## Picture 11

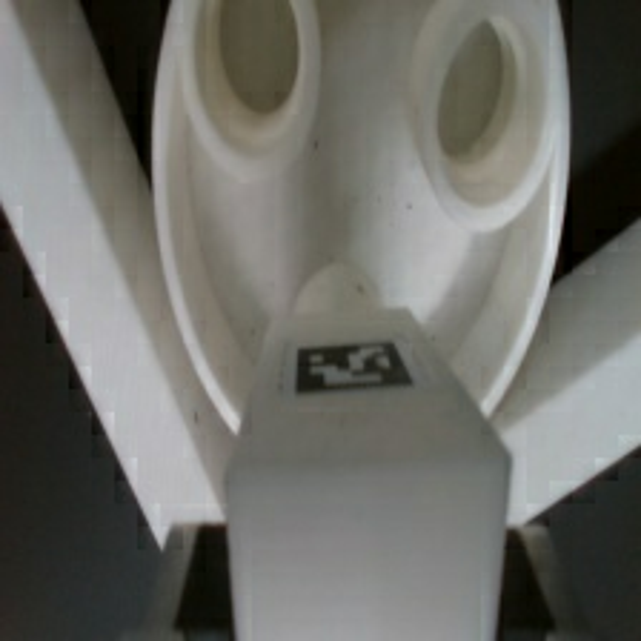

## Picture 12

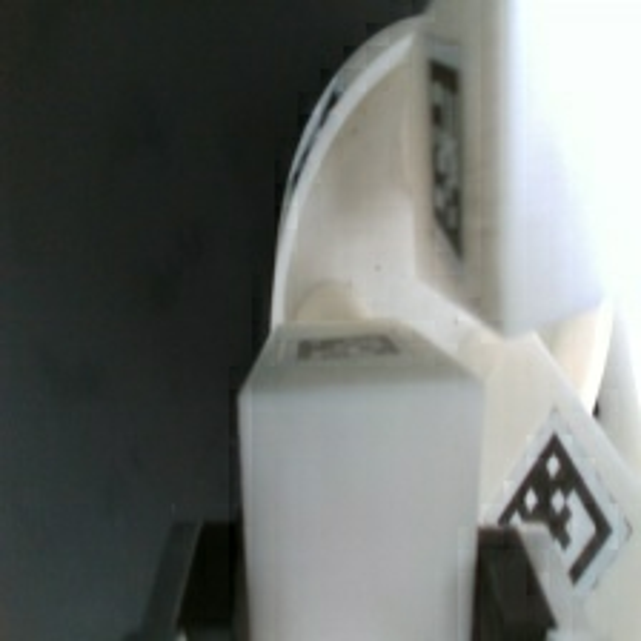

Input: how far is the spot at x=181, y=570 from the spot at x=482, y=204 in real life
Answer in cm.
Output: Close to 6.0 cm.
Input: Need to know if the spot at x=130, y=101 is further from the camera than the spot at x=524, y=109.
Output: yes
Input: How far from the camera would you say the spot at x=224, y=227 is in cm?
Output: That's 15.2 cm.
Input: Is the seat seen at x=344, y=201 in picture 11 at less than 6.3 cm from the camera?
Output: no
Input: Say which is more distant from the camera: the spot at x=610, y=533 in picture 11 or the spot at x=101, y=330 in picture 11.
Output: The spot at x=610, y=533 in picture 11.
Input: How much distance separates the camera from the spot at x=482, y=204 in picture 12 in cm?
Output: About 6.8 cm.
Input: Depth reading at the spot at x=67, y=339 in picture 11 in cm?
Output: I'd say 12.1 cm.
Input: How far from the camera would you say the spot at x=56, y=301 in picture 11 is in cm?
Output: Maybe 11.8 cm.
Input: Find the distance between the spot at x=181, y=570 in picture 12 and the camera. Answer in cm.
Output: 7.7 cm or so.
